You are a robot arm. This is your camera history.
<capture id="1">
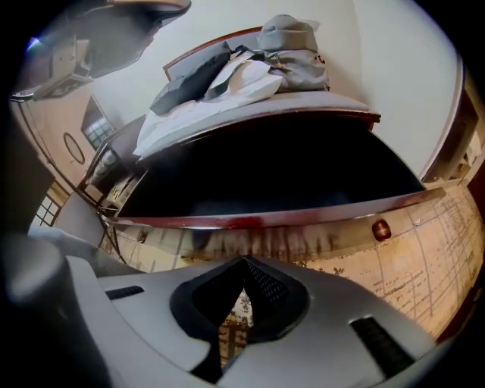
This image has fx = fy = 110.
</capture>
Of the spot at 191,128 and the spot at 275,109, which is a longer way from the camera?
The spot at 191,128
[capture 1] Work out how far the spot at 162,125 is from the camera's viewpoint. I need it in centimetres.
42.5 cm
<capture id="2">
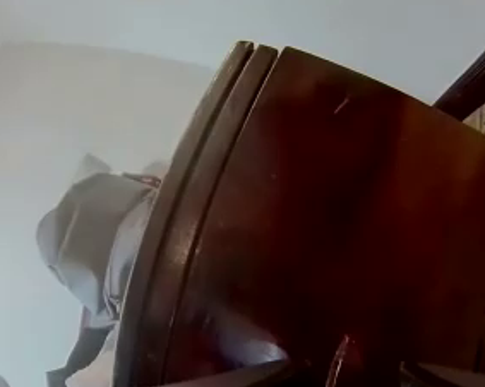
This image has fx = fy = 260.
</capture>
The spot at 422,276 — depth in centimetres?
11.8 cm
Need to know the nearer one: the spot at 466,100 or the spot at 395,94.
The spot at 395,94
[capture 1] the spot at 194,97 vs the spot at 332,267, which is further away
The spot at 194,97
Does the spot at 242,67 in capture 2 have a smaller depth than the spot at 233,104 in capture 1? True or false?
True
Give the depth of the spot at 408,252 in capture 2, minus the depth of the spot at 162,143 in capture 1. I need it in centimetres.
-23.7 cm
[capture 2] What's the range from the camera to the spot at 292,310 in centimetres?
12.4 cm
